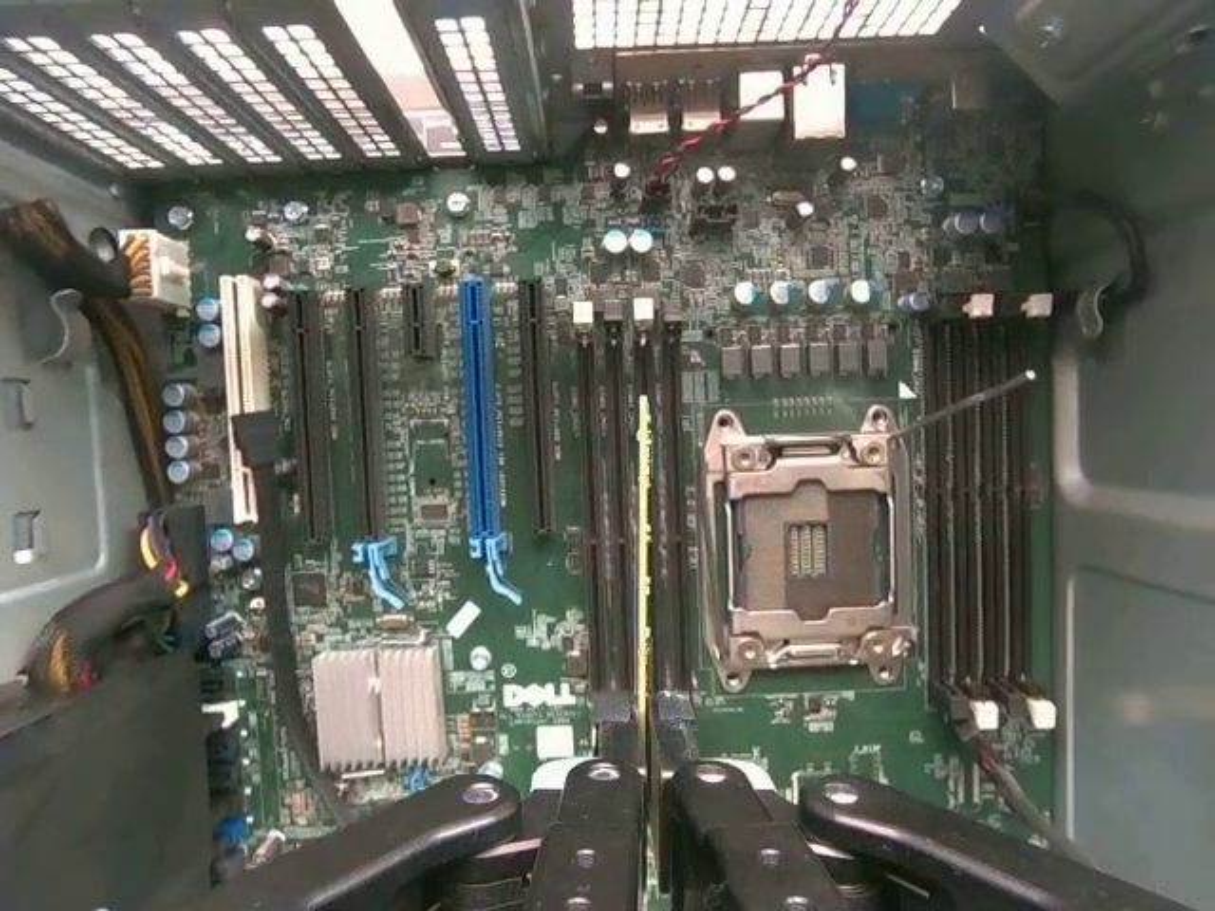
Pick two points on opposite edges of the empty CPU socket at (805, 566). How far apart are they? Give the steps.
Actual size ≈ 8.4 cm
Endpoints: (801, 434), (809, 666)
Apparent size = √((809 − 801)² + (666 − 434)²) = 232 px
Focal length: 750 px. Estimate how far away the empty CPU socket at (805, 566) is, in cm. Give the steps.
Depth = focal length × actual size / apparent size = 750 × 8.4 / 232 = 27.2 cm
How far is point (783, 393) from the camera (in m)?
0.272
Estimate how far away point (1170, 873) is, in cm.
22.6
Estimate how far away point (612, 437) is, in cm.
26.7
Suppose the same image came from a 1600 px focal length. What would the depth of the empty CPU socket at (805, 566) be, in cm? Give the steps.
Depth = focal length × actual size / apparent size = 1600 × 8.4 / 232 = 57.9 cm
